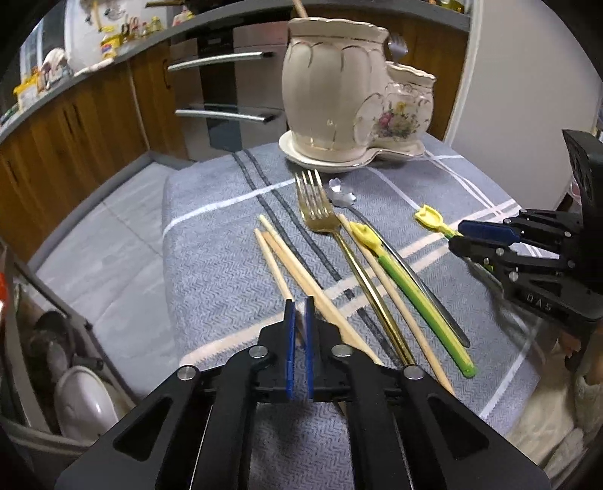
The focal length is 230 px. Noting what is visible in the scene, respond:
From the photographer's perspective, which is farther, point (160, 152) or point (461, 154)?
point (160, 152)

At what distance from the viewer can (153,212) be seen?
0.937 meters

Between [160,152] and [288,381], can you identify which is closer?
[288,381]

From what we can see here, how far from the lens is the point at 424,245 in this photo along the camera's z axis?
0.570ft

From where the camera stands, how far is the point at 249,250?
163 millimetres

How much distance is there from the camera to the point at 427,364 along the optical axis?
0.113 metres

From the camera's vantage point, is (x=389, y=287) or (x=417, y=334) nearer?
(x=417, y=334)

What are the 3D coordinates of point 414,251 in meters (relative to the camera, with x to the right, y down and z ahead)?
(0.090, 0.002, 0.169)

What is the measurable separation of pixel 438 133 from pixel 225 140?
75.2 cm

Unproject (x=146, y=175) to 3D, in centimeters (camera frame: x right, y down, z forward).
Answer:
(-96.5, -45.8, 115.4)

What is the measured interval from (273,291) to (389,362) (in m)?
0.083

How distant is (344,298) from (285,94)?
0.175 meters

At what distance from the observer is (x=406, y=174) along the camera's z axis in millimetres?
243

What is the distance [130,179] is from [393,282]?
5.200 ft

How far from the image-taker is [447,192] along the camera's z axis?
0.749 ft

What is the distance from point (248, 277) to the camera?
0.489 feet

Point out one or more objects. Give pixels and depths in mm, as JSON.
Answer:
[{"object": "yellow-green utensil", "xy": [400, 271], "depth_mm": 150}, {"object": "cream ceramic utensil holder", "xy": [351, 109], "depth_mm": 159}, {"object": "metal spoon", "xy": [341, 194], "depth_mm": 203}, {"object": "gold fork", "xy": [320, 219], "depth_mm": 182}]

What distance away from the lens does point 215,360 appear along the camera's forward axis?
0.113m
